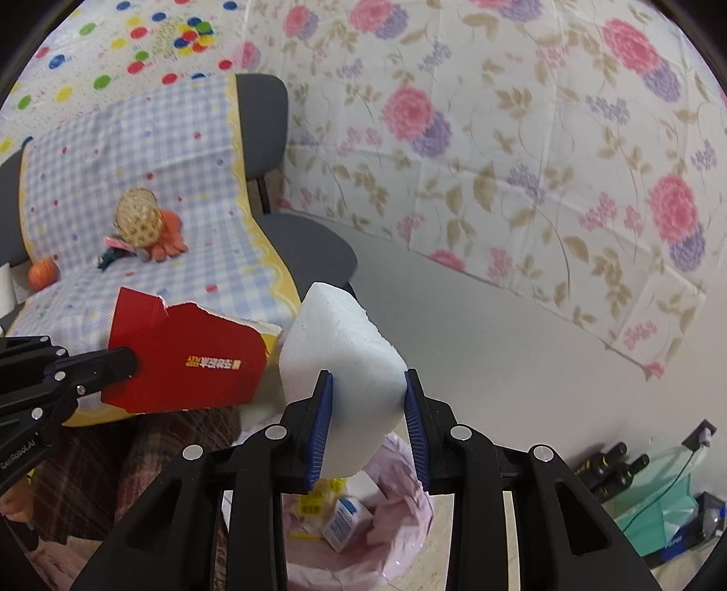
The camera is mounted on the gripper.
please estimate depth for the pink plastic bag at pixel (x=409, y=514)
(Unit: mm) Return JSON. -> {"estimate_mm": 290}
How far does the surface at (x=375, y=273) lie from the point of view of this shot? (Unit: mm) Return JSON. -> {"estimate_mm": 656}
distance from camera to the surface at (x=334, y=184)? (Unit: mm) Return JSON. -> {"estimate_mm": 611}
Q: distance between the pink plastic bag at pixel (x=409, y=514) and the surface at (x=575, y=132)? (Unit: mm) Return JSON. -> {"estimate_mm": 594}
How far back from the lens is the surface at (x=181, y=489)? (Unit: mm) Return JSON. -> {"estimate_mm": 49}
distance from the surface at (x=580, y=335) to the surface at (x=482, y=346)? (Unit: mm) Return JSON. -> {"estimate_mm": 212}
